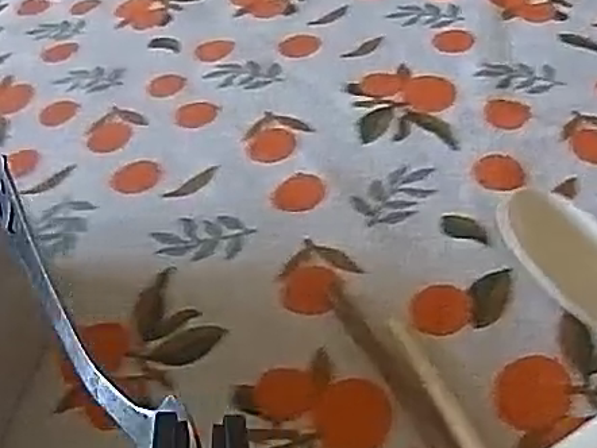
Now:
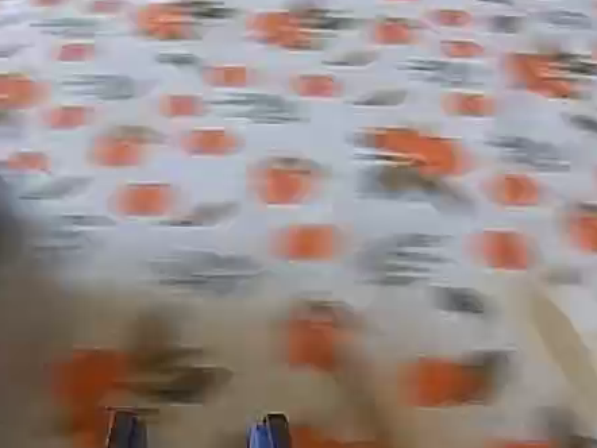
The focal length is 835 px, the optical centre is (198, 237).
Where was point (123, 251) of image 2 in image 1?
[121, 228]
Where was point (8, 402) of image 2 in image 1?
[14, 385]
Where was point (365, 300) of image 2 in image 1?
[364, 240]
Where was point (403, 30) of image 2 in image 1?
out of view
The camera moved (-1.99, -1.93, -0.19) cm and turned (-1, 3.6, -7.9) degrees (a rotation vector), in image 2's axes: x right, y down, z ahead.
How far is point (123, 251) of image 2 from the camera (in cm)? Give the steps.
In image 1: (121, 228)
Lens distortion: small
Without the rotation = (121, 228) rotated by (1, -3.6, 7.9) degrees = (71, 199)
Parallax in x = 71 - 123 = -52 px
Pixels from centre = 71 - 198 = -127 px
Depth = (focal length * move right - pixels from centre * move ahead) / parallax = (835 * (-1.99) - (-127) * (-0.19)) / (-52) = (-1661.65 - 24.13) / (-52) = -1685.78 / (-52) = 32.4 cm
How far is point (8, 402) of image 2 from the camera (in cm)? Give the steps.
In image 1: (14, 385)
Lens distortion: small
Without the rotation = (14, 385) rotated by (1, -3.6, 7.9) degrees = (-59, 342)
Parallax in x = -59 - 8 = -67 px
Pixels from centre = -59 - 198 = -257 px
Depth = (focal length * move right - pixels from centre * move ahead) / parallax = (835 * (-1.99) - (-257) * (-0.19)) / (-67) = (-1661.65 - 48.83) / (-67) = -1710.48 / (-67) = 25.5 cm
